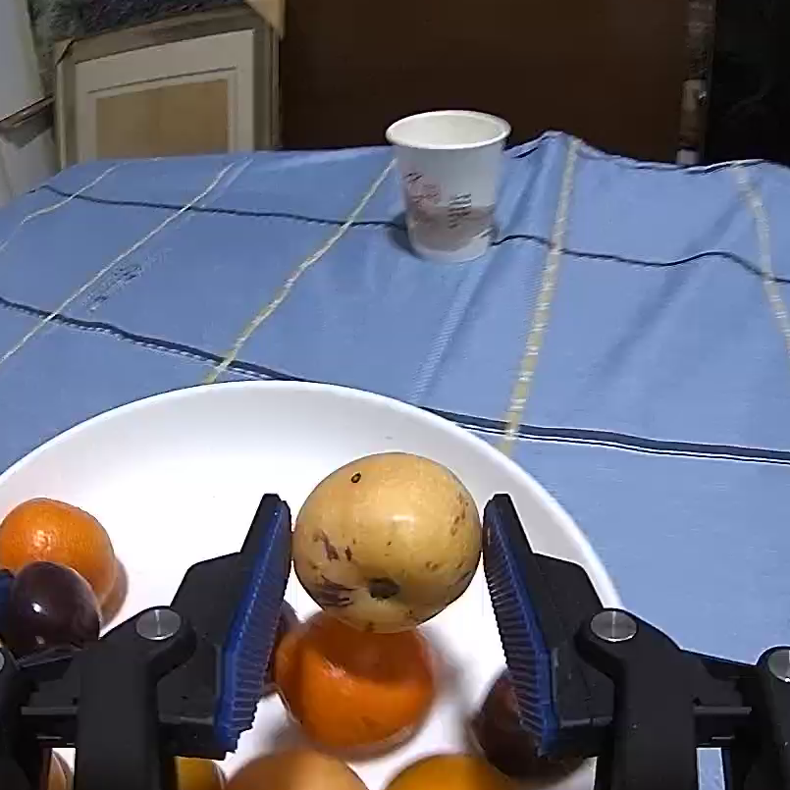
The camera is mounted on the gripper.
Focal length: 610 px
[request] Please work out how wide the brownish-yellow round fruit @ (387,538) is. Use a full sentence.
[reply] Edge to edge, the brownish-yellow round fruit @ (387,538) spans 1.5 in.
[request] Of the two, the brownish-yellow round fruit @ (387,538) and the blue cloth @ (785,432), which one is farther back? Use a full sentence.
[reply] Of the brownish-yellow round fruit @ (387,538) and the blue cloth @ (785,432), the one sitting further away is the blue cloth.
